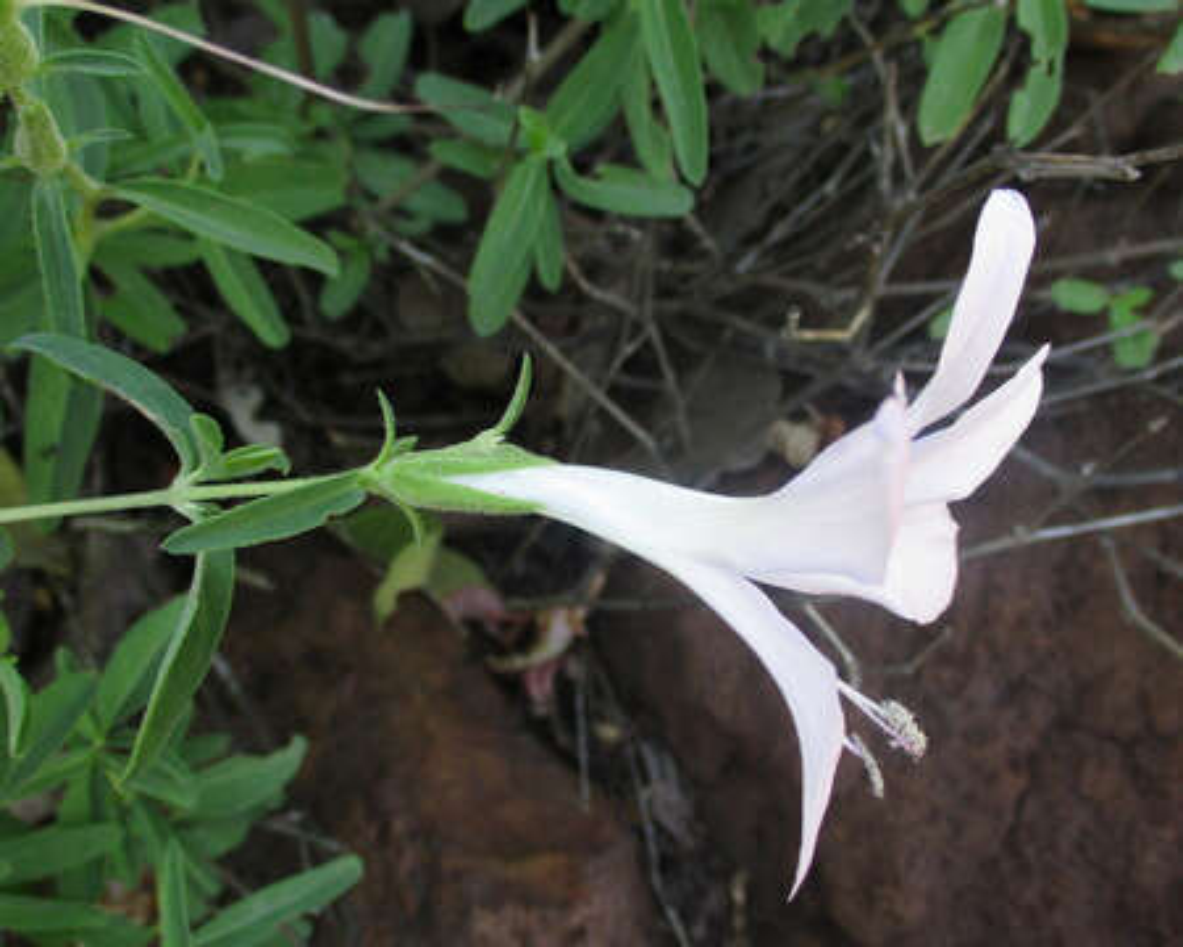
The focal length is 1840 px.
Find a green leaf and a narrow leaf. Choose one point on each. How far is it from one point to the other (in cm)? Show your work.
Green leaf: at (46, 382), depth: about 19.6 cm
Narrow leaf: at (185, 656), depth: about 15.2 cm
Offset across the image: about 3.5 cm
Depth offset = 19.6 - 15.2 = 4.4 cm
Distance = sqrt(offset across the image^2 + depth offset^2) = sqrt(3.5^2 + 4.4^2) = 5.6 cm
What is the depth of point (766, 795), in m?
0.232
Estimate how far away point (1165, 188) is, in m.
0.230
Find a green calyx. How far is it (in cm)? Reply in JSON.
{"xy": [450, 464], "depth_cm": 14.8}
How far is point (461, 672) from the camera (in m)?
0.241
